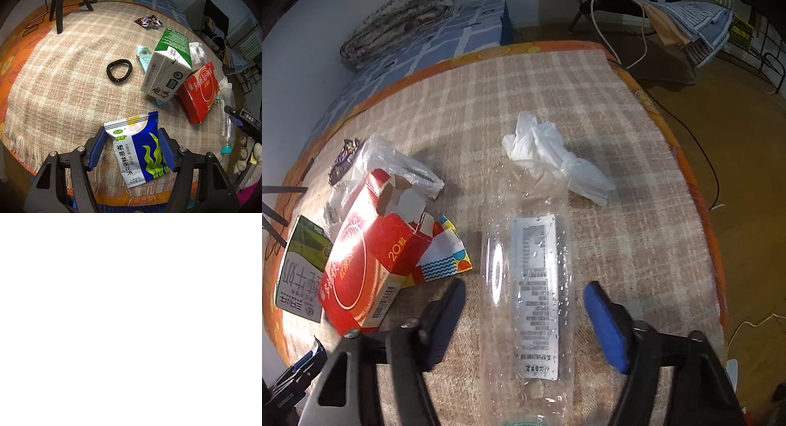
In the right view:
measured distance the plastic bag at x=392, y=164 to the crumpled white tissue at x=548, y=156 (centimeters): 14.2
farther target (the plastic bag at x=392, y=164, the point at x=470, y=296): plastic bag at x=392, y=164
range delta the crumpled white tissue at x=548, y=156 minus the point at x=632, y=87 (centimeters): -9.1
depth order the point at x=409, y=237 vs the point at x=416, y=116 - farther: point at x=416, y=116
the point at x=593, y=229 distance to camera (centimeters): 15.2
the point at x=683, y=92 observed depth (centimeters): 62.2
